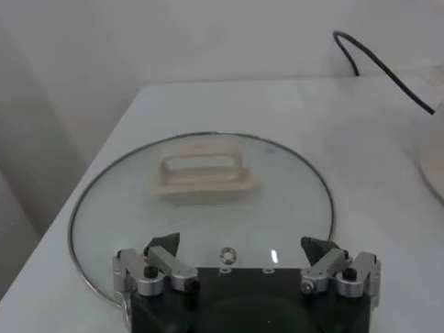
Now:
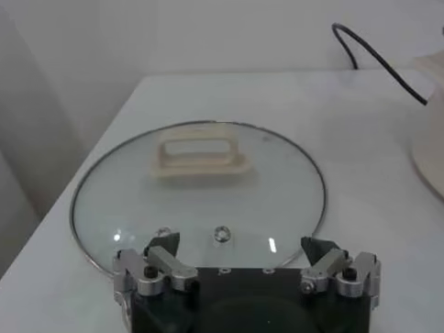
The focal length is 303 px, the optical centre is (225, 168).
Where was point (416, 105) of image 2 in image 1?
[423, 114]
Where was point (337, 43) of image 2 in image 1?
[337, 50]
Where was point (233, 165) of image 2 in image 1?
[237, 181]
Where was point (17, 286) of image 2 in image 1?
[13, 315]
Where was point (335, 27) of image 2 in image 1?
[336, 34]
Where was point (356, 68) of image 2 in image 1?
[357, 75]
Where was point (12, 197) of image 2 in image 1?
[9, 211]
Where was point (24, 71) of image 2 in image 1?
[21, 82]
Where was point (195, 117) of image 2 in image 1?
[196, 129]
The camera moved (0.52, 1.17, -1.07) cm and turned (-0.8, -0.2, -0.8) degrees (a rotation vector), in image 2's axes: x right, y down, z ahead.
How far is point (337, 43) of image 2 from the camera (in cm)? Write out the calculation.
Same point in image 1: (337, 50)
Lens distortion: small
With the camera's turn undone = (337, 50) rotated by (0.8, 0.2, 0.8) degrees = (341, 47)
Shift in x = 341 - 337 = 4 px, too small to triangulate
Estimated depth ≈ 60.1 cm
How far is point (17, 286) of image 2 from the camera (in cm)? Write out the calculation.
Same point in image 1: (13, 315)
Lens distortion: small
With the camera's turn undone = (13, 315) rotated by (0.8, 0.2, 0.8) degrees = (14, 307)
Shift in y = 307 - 286 = 21 px
Pixels from centre = 307 - 168 = 139 px
Depth = (focal length · move down - pixels from centre · move ahead) / shift = (303 · 1.17 - 139 · (-1.07)) / 21 = (354.51 - (-148.73)) / 21 = 503.24 / 21 = 24.0 cm
